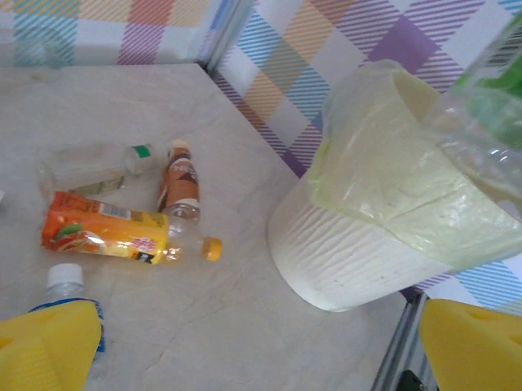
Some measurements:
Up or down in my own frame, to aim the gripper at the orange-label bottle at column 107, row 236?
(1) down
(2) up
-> (1) down
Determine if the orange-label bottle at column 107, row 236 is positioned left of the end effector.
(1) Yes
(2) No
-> (1) Yes
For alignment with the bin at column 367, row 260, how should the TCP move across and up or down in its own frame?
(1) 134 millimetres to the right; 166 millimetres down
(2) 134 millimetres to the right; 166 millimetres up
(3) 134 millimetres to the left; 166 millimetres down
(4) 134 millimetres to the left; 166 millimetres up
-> (1) 134 millimetres to the right; 166 millimetres down
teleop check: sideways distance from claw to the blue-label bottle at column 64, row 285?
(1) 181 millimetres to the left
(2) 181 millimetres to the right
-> (1) 181 millimetres to the left
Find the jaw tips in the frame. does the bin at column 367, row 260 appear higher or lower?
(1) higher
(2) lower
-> (1) higher
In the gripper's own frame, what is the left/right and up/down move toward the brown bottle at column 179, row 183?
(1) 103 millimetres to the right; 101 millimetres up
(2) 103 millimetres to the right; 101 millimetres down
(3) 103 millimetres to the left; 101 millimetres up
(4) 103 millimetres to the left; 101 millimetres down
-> (4) 103 millimetres to the left; 101 millimetres down
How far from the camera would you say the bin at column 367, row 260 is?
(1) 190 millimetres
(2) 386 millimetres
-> (2) 386 millimetres
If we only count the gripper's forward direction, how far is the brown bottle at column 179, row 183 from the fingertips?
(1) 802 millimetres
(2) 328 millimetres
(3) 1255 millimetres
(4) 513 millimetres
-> (2) 328 millimetres
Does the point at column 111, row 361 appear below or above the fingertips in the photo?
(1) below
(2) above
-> (1) below
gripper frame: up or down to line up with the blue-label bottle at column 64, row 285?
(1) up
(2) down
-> (2) down
